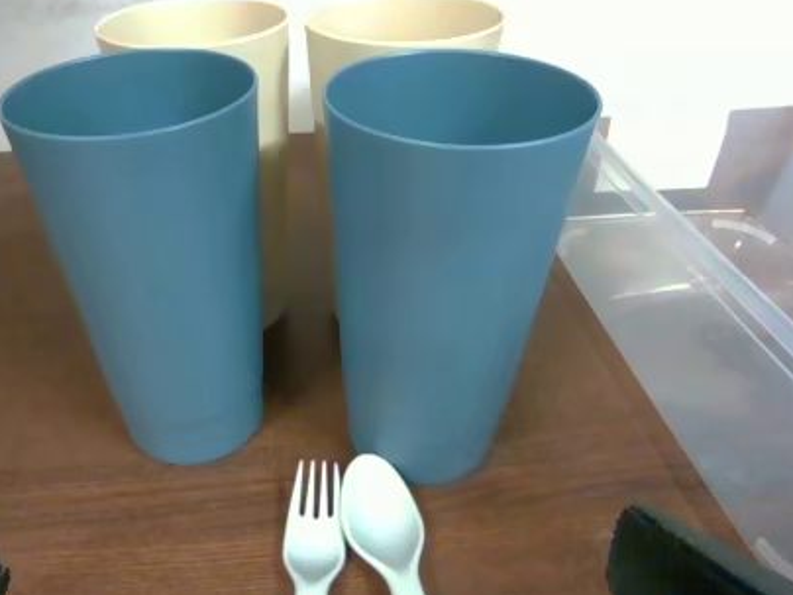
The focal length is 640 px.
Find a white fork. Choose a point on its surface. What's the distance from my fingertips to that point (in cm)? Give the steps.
Where the fingertips would meet: pixel (306, 543), depth ≈ 9.5 cm
White fork: pixel (313, 531), depth ≈ 26.7 cm
Ahead = object depth - fingertip depth = 26.7 - 9.5 = 17.2 cm
Right of the fingertips ≈ 0.1 cm
Down from the fingertips ≈ 5.6 cm
Total distance = sqrt(ahead^2 + right^2 + down^2) = sqrt(17.2^2 + 0.1^2 + 5.6^2) = 18.1 cm
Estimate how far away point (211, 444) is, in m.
0.299
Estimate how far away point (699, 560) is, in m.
0.075
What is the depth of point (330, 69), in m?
0.278
